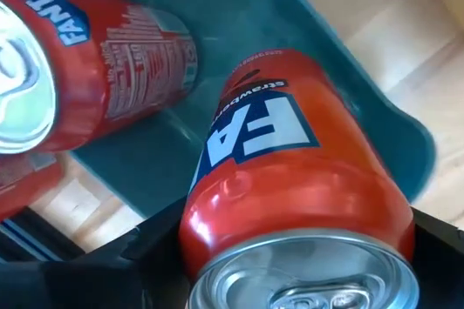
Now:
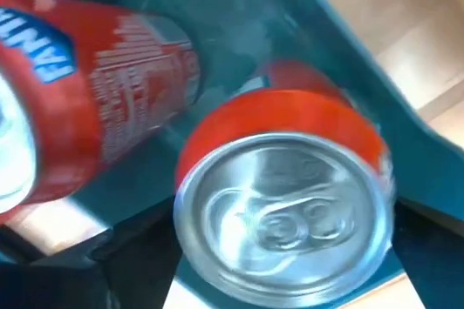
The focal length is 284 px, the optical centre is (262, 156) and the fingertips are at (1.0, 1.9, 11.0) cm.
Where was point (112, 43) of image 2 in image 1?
[119, 23]
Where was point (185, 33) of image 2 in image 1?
[185, 26]
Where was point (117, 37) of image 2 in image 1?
[124, 20]
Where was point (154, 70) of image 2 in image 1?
[155, 51]
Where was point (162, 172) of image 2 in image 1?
[161, 149]
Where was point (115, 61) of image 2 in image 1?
[121, 37]
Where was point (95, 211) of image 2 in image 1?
[99, 171]
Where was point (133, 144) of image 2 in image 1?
[134, 111]
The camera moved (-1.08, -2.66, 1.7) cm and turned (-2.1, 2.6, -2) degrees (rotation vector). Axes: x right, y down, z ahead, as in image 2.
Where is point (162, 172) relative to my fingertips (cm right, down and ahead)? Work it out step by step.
In image 1: (161, 149)
Lens distortion: small
Corrected for the turn = (161, 149) rotated by (2.1, -2.6, 2) degrees = (147, 135)
Shift in y = 135 − 172 = -37 px
Pixels from centre = 135 − 156 = -21 px
Depth = (focal length × move down − pixels from centre × move ahead) / shift = (284 × (-2.66) − (-21) × 1.7) / (-37) = (-755.44 − (-35.7)) / (-37) = -719.74 / (-37) = 19.5 cm
Right of the camera = (x − centre x) × depth / focal length = (162 − 262) × 19.5 / 284 = -6.9 cm
Down from the camera = (y − centre y) × depth / focal length = (172 − 156) × 19.5 / 284 = 1.1 cm
Offset = (right, down, depth) − fingertips = (-6.9, 1.1, 19.5) − (1.0, 1.9, 11.0) = (-7.9, -0.8, 8.5) cm
If I closed now, would that point be between the fingertips? no
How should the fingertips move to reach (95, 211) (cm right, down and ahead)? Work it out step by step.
In image 1: (99, 171)
Lens distortion: small
Corrected for the turn = (99, 171) rotated by (2.1, -2.6, 2) degrees = (81, 155)
Shift in y = 155 − 211 = -56 px
Pixels from centre = 155 − 156 = -1 px
Depth = (focal length × move down − pixels from centre × move ahead) / shift = (284 × (-2.66) − (-1) × 1.7) / (-56) = (-755.44 − (-1.7)) / (-56) = -753.74 / (-56) = 13.5 cm
Right of the camera ≈ -8.1 cm
Down from the camera ≈ 2.7 cm
Offset = (right, down, depth) − fingertips = (-8.1, 2.7, 13.5) − (1.0, 1.9, 11.0) = (-9.1, 0.8, 2.5) cm
If I closed now, would that point be between the fingertips? no
